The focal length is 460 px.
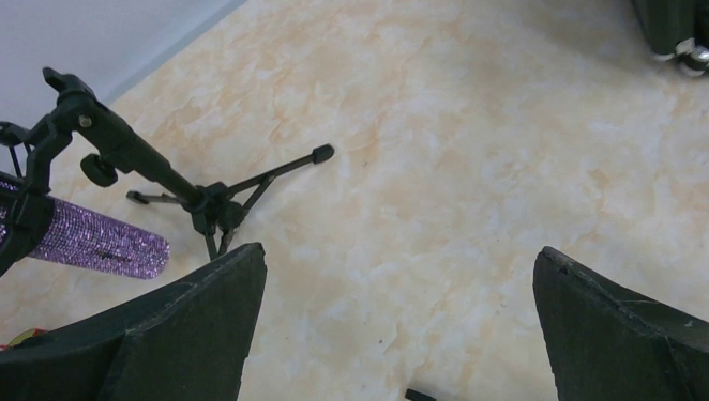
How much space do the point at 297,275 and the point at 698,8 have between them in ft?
1.388

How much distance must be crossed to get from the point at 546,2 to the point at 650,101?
151 millimetres

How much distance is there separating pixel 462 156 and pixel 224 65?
280 mm

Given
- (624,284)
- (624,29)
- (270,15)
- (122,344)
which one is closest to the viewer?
(122,344)

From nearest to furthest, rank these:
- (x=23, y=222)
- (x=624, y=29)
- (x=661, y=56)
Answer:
(x=23, y=222) < (x=661, y=56) < (x=624, y=29)

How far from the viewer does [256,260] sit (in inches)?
5.74

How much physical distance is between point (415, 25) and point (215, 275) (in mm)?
432

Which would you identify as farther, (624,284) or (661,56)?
(661,56)

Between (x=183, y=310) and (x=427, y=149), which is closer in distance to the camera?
(x=183, y=310)

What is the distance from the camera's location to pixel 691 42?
0.345 m

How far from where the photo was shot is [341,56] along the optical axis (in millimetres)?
487

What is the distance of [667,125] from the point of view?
38.2cm

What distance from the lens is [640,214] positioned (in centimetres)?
35.6

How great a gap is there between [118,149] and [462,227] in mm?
256

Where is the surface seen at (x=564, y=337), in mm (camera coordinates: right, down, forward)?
(55, 36, 116)

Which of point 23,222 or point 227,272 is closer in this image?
point 227,272

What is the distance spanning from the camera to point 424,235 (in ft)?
1.271

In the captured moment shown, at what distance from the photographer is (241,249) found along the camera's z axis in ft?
0.458

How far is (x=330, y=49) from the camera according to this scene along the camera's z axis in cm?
49.3

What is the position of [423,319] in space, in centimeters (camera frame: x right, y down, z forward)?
(5.5, 9.3, 36.0)

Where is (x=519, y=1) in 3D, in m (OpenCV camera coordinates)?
(0.174, -0.209, 0.471)

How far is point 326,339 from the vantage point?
0.370 meters

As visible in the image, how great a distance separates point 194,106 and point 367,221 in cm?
23.3
